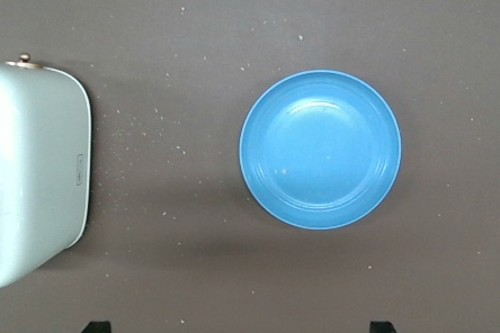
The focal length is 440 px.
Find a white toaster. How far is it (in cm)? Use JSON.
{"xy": [24, 107], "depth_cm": 40.7}
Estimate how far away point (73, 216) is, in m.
0.520
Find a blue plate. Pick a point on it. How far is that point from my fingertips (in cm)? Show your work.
Where the fingertips would meet: pixel (242, 330), depth ≈ 16.4 cm
Blue plate: pixel (319, 135), depth ≈ 55.1 cm
Forward = object depth - fingertip depth = 55.1 - 16.4 = 38.7 cm
Right of the fingertips ≈ 7.3 cm
Down from the fingertips ≈ -10.0 cm
Distance = √(forward² + right² + down²) = √(38.7² + 7.3² + (-10.0)²) = 40.6 cm
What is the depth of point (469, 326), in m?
0.600
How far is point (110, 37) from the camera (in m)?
0.540
